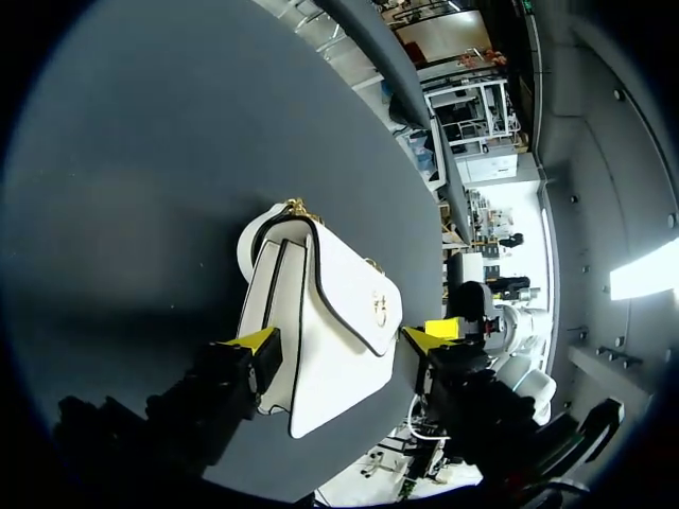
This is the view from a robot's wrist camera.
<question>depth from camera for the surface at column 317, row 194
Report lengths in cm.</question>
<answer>Close to 25.0cm.</answer>
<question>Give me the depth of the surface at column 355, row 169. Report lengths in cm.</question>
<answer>That's 32.3cm.</answer>
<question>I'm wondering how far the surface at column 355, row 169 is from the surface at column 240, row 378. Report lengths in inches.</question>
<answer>I'd say 12.5in.</answer>
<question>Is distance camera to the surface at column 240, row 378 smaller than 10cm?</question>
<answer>Yes.</answer>
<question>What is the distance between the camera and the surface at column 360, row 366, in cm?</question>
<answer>Maybe 17.5cm.</answer>
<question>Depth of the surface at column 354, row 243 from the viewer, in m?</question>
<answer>Depth: 0.305m.</answer>
